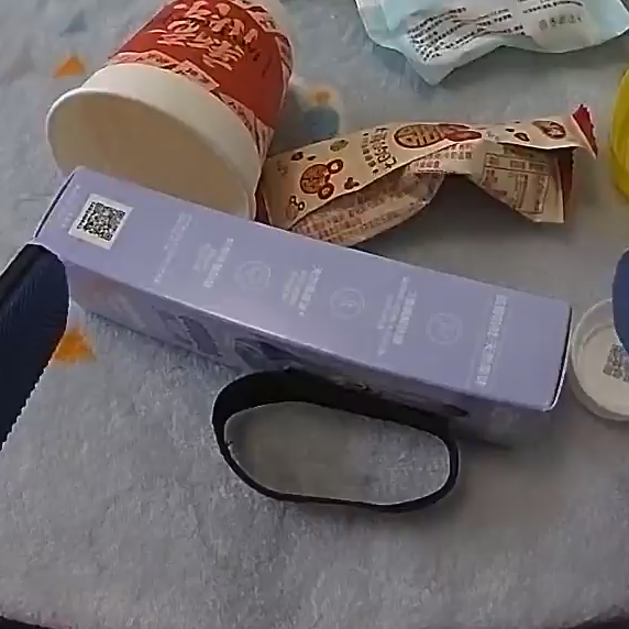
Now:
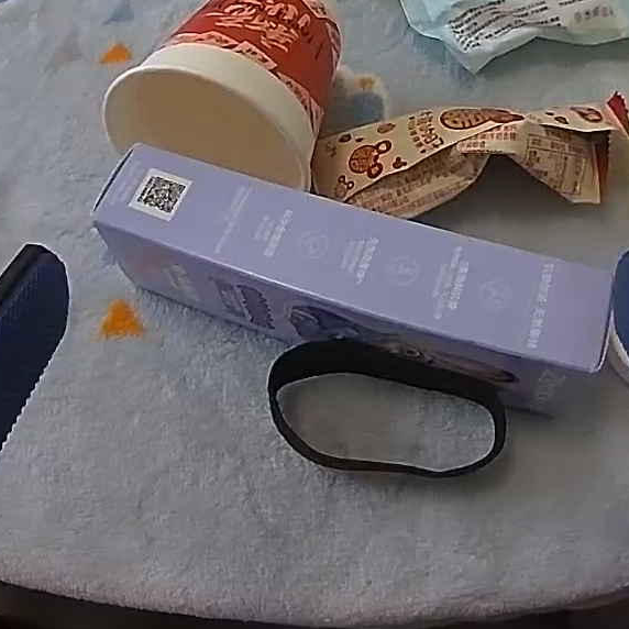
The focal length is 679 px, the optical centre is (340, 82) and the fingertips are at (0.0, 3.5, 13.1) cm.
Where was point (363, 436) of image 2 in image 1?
[314, 467]
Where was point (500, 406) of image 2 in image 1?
[455, 437]
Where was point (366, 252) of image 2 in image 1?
[309, 283]
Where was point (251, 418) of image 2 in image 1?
[200, 447]
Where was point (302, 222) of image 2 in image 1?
[244, 251]
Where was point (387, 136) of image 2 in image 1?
[339, 155]
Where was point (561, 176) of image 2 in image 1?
[521, 195]
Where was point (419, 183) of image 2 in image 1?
[372, 204]
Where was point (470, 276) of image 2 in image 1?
[417, 309]
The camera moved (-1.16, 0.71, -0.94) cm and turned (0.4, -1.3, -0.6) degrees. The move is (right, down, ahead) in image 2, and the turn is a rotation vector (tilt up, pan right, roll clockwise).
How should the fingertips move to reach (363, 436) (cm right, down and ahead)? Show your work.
Match in image 1: (314, 467)
Lens distortion: too large to triangulate
Depth: about 18.3 cm
Right of the camera: about 0.7 cm
Down from the camera: about 10.6 cm
From the fingertips = (right, down, depth) - fingertips = (0.7, 10.6, 18.3) - (0.0, 3.5, 13.1) = (0.7, 7.1, 5.2) cm
Between the fingers? no
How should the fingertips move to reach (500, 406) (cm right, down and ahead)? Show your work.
Match in image 1: (455, 437)
Lens distortion: too large to triangulate
Depth: about 18.0 cm
Right of the camera: about 4.7 cm
Down from the camera: about 9.6 cm
From the fingertips = (right, down, depth) - fingertips = (4.7, 9.6, 18.0) - (0.0, 3.5, 13.1) = (4.7, 6.1, 4.9) cm
Between the fingers? no
